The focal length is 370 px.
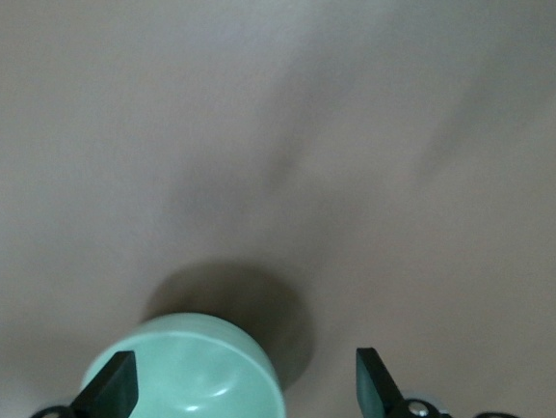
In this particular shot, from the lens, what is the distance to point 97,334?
28.3cm

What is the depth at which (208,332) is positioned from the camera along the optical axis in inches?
9.00

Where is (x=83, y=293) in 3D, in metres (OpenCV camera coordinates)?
(-0.145, 0.063, 0.272)

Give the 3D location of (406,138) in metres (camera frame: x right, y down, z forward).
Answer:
(0.081, -0.044, 0.237)

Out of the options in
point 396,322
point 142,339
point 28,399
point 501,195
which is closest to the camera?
point 142,339

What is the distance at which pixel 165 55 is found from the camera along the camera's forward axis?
8.77 inches

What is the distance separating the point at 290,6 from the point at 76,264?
0.224 meters

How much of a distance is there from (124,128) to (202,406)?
0.669 feet

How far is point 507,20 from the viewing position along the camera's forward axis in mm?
217

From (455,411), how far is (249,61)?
31.4cm

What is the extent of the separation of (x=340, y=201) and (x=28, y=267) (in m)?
0.229

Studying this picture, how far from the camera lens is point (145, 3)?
21.4 centimetres

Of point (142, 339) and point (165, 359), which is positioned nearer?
point (142, 339)

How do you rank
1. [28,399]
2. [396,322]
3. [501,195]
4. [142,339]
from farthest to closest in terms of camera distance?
[28,399] > [396,322] > [501,195] > [142,339]

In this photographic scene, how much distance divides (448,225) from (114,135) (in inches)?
9.02

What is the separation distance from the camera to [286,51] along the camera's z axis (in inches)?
8.75

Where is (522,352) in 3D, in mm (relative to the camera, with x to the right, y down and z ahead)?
(190, 111, 286)

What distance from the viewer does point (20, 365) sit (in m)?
0.292

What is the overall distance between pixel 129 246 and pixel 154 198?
0.041 meters

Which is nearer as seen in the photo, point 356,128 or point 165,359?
point 356,128

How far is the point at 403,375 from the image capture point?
0.293 meters

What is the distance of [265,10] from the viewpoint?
21.5 cm

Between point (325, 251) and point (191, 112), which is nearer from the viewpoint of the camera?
point (191, 112)
